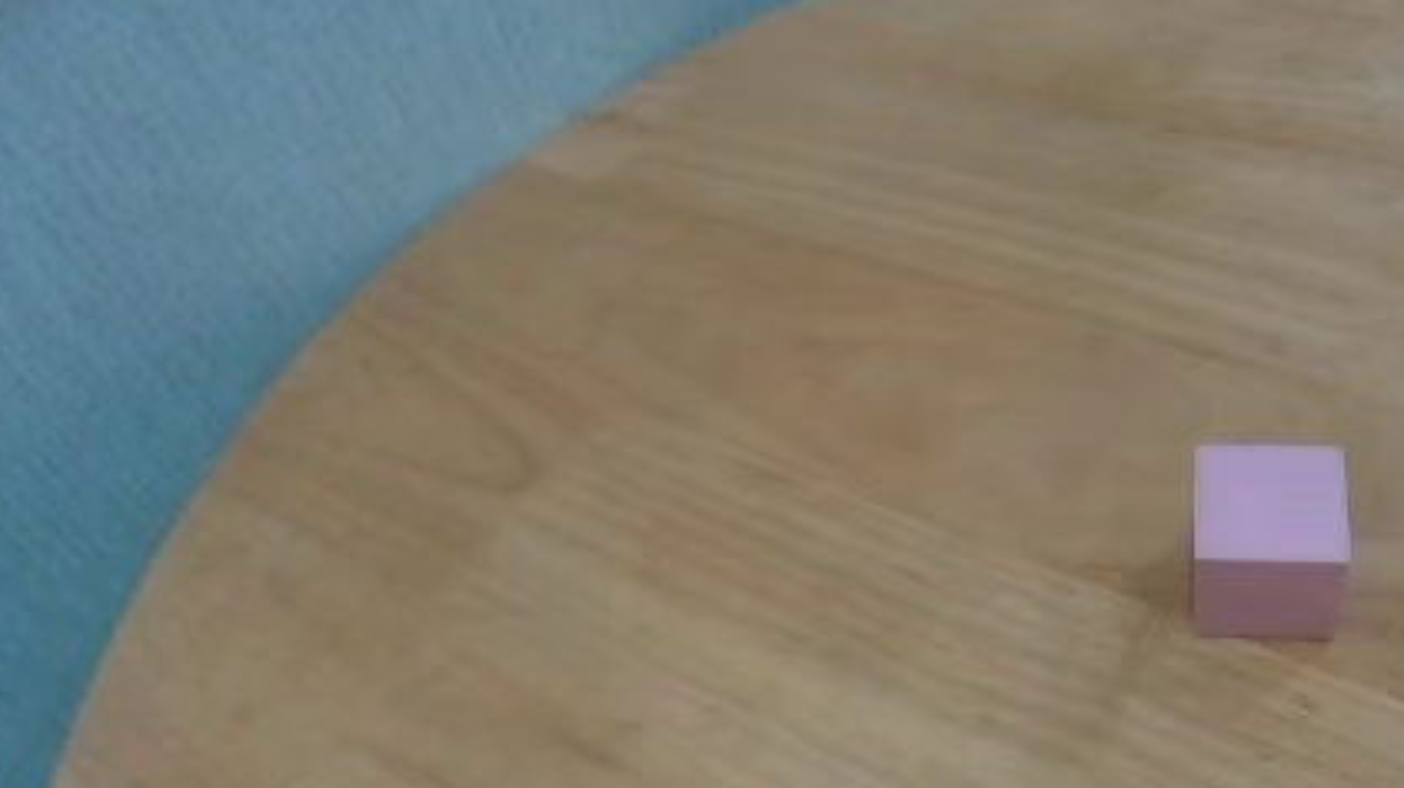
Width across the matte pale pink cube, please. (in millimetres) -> roughly 30 mm
